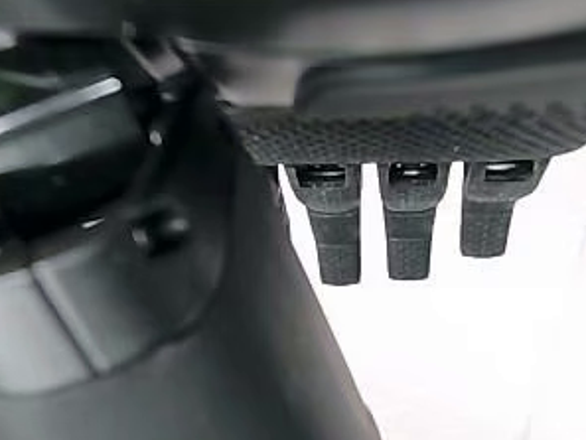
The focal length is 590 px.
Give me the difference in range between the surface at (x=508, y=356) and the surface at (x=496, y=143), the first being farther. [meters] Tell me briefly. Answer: Roughly 0.484 meters.
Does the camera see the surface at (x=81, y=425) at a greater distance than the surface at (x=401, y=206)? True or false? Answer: False.
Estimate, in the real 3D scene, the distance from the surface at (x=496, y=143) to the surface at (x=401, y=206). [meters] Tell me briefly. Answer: Roughly 0.063 meters in a straight line.
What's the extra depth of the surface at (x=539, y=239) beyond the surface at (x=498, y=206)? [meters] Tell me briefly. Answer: Around 0.421 meters deeper.
